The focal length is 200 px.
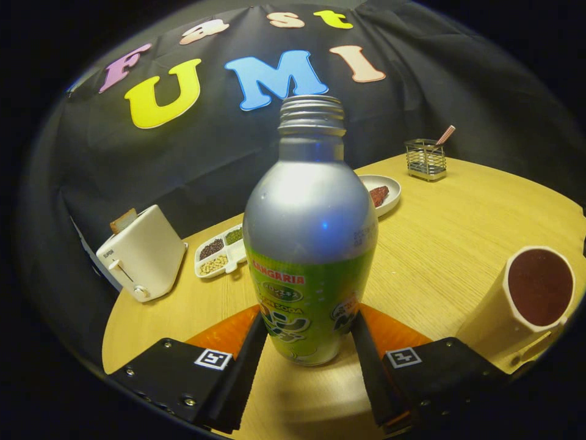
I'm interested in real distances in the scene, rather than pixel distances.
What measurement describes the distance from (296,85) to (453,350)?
81.7 cm

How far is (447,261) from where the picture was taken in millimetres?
190

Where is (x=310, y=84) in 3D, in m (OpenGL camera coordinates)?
(0.049, 0.579, -0.574)

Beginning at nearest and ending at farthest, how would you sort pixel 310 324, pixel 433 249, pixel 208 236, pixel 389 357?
pixel 389 357 < pixel 310 324 < pixel 433 249 < pixel 208 236

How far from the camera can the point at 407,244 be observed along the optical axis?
0.25 m

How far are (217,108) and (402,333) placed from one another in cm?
74.5

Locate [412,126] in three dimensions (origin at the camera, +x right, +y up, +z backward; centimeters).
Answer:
(54.4, 51.1, -71.4)

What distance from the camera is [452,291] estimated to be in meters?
0.15

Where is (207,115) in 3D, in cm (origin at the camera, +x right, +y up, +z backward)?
(-29.1, 39.4, -53.3)

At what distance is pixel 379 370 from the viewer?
0.06m

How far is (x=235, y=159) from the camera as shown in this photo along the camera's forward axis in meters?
0.61

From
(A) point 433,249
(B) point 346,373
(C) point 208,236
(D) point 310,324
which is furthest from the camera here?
(C) point 208,236

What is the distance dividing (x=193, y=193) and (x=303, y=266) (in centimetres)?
63.9

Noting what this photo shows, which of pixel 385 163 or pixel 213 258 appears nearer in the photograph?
pixel 213 258

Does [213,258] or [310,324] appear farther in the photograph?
[213,258]

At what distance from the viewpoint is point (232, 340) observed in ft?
0.29

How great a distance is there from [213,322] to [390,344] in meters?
0.24

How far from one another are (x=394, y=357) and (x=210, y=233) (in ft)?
1.80

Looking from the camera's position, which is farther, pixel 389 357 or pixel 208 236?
pixel 208 236

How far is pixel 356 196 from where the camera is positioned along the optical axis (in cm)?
7.8

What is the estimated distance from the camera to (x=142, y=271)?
0.28 metres

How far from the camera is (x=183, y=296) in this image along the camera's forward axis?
30.8 cm

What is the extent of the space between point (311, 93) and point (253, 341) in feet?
2.60
